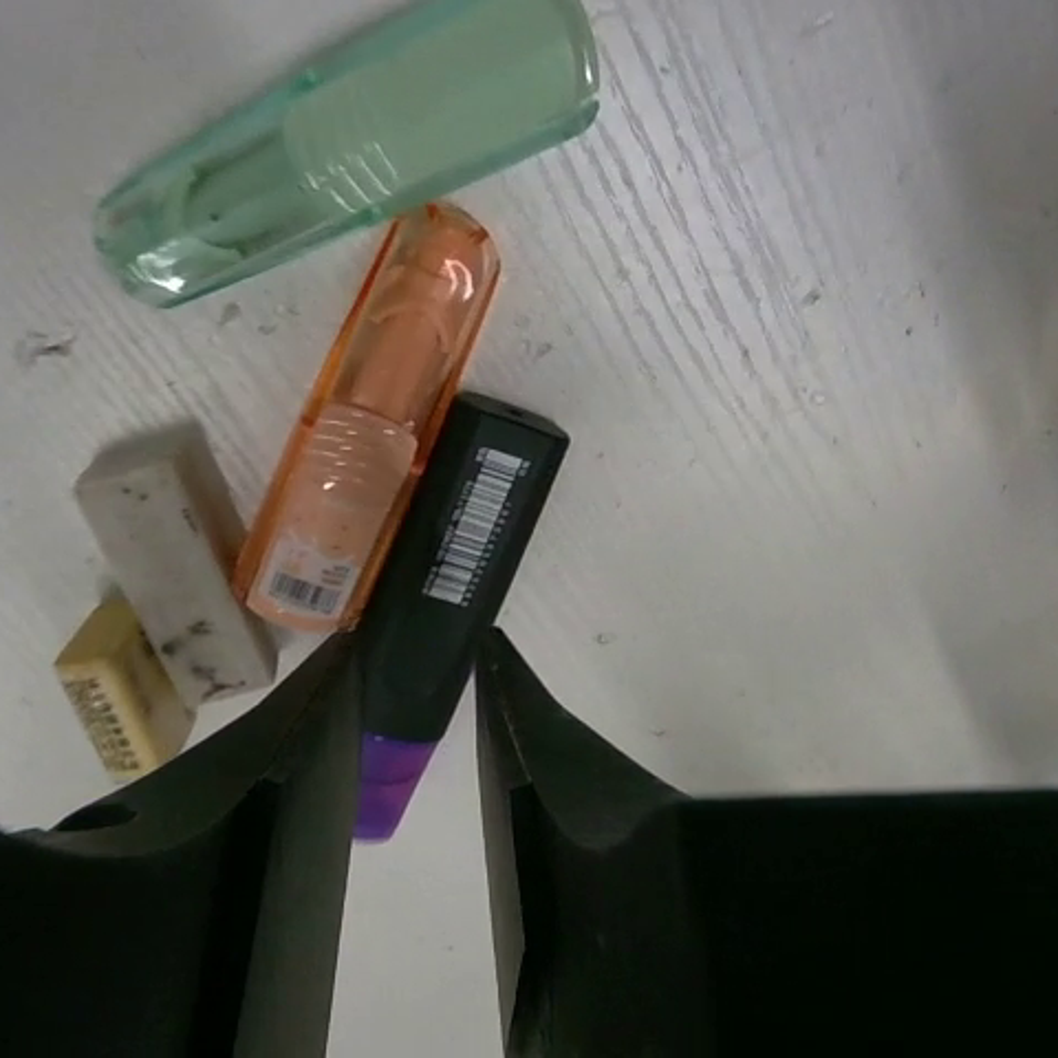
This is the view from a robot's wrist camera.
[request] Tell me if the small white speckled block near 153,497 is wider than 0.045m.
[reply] No
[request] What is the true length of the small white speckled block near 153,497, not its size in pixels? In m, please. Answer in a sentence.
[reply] End to end, the small white speckled block near 153,497 spans about 0.056m.
